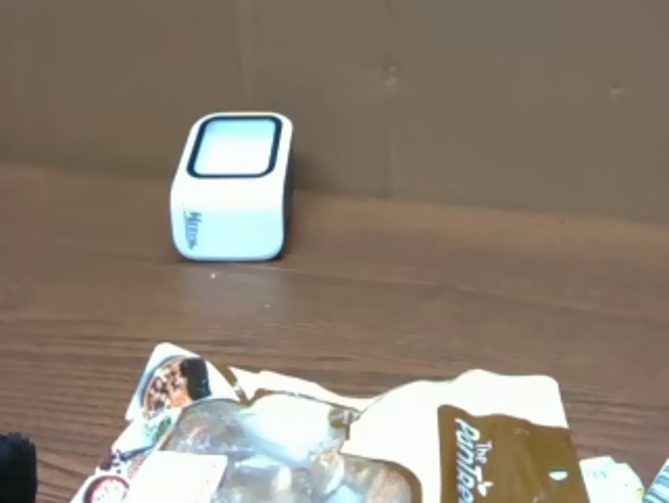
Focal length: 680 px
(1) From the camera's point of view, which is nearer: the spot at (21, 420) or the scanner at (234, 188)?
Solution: the spot at (21, 420)
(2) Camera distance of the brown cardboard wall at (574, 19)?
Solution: approximately 20.9 inches
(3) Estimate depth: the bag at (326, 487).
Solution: approximately 12.1 inches
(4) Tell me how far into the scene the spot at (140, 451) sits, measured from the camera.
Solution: approximately 12.8 inches
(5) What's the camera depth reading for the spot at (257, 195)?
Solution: approximately 20.6 inches
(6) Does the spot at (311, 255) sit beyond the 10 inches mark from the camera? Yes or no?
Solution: yes
